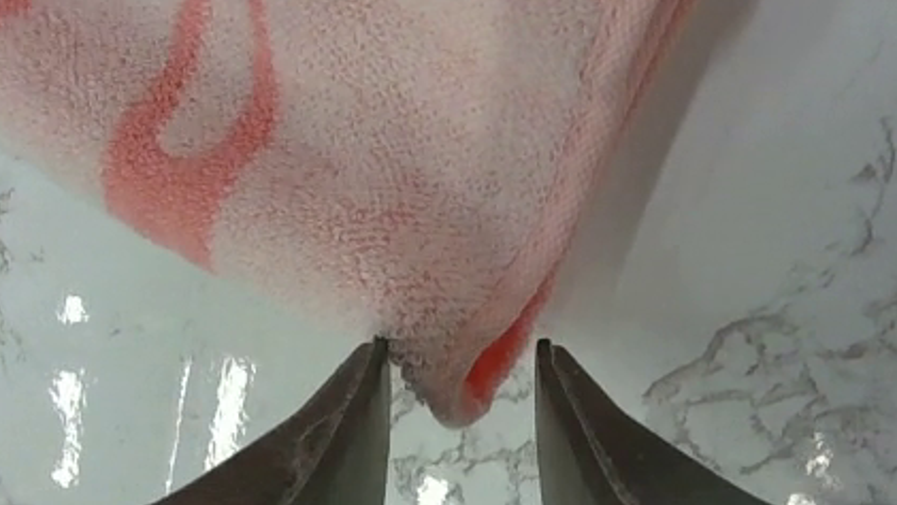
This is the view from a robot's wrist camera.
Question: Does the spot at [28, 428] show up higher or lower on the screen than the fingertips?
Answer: In the photo, the spot at [28, 428] appears lower than the fingertips.

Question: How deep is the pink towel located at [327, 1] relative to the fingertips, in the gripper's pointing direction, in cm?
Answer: Looks like 6.2 centimeters.

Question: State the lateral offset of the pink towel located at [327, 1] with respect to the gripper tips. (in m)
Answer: Best guess: 0.026 meters left.

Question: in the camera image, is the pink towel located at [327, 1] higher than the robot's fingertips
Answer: Yes.

